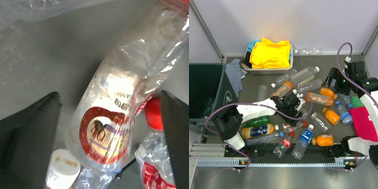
- Hey, is the red cap at (154, 114) within 0.03 metres of your fingertips right now?
- no
